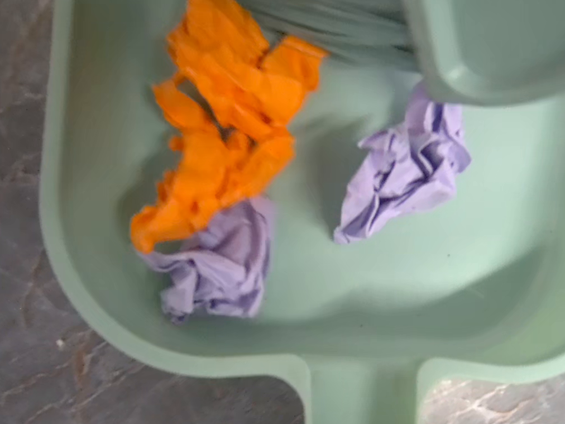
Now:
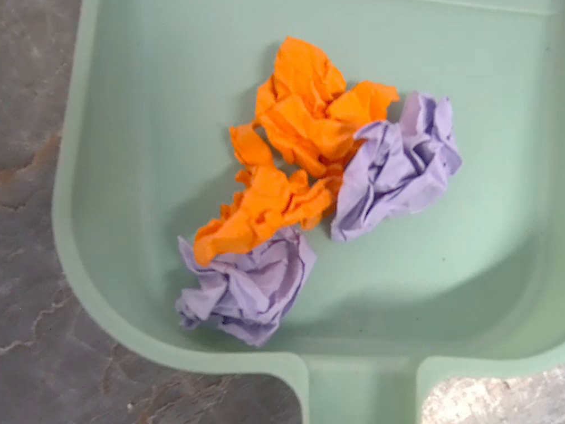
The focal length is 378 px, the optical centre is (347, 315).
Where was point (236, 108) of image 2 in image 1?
moved
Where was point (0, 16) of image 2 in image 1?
out of view
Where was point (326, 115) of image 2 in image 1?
moved
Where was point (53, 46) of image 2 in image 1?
out of view
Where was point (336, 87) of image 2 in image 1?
moved
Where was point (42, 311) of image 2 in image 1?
out of view
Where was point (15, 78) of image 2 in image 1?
out of view
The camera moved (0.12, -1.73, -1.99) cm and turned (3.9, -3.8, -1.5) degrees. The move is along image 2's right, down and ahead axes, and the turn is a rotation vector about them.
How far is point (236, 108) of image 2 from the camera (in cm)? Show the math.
In image 1: it moved, so can't triangulate
Depth ≈ 11.7 cm
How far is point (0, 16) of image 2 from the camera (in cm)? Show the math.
In image 1: out of view, so can't triangulate
Depth ≈ 12.2 cm
